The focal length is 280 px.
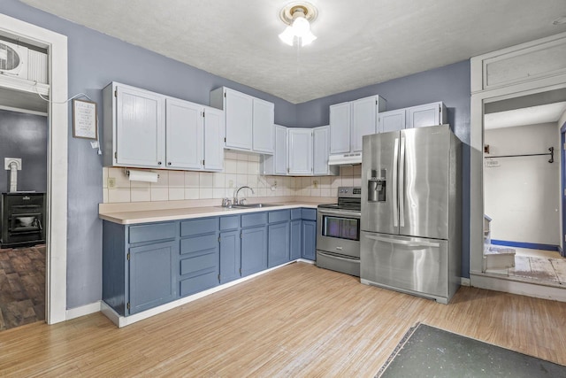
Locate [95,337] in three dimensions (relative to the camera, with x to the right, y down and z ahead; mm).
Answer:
(-1459, 1159, 2162)

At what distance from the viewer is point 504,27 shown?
2.58 metres

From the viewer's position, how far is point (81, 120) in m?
2.54

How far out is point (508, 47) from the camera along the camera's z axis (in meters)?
2.97

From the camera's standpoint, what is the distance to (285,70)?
11.7 feet

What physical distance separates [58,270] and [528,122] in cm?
689

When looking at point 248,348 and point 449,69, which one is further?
point 449,69

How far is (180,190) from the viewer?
10.9ft

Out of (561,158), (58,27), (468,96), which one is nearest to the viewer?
(58,27)

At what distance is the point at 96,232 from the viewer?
264cm

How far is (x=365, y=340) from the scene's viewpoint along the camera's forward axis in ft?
6.98

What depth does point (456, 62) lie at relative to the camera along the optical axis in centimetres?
332

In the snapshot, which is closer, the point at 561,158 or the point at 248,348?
the point at 248,348

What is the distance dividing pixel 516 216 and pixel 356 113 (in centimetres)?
369

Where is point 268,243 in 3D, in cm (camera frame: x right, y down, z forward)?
(-19, 72, 366)

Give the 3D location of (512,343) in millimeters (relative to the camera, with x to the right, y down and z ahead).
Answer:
(1706, 1150, 2061)

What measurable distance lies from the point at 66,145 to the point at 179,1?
62.2 inches

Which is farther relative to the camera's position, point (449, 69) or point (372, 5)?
point (449, 69)

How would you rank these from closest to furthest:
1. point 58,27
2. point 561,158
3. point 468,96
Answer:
1. point 58,27
2. point 468,96
3. point 561,158

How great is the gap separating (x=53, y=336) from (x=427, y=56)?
4.46m

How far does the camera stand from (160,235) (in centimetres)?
253

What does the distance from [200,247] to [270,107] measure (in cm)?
227

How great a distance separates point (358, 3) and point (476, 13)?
1051 millimetres
